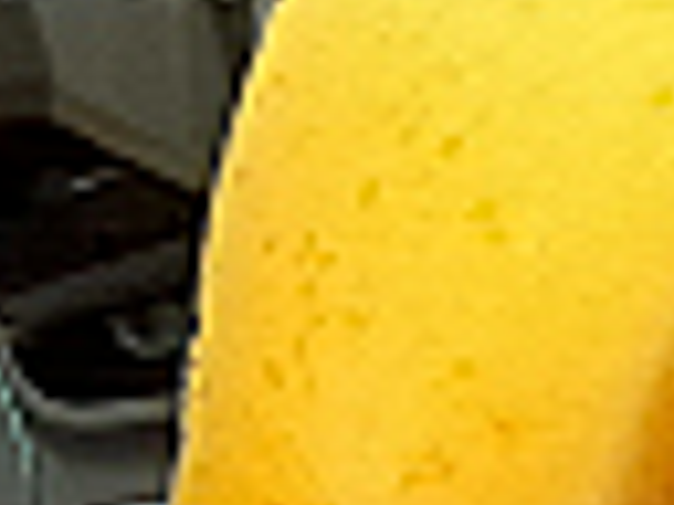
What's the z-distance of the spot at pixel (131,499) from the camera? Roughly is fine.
~46 cm
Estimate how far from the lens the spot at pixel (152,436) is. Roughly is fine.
~45 cm
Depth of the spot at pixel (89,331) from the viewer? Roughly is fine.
~46 cm
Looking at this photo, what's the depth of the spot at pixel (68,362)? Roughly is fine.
~45 cm
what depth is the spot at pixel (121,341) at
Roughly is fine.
~47 cm
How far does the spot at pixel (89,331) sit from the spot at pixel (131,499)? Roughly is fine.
~9 cm
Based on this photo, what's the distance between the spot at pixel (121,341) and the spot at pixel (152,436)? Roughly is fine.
~5 cm
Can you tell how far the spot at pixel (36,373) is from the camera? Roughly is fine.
~44 cm
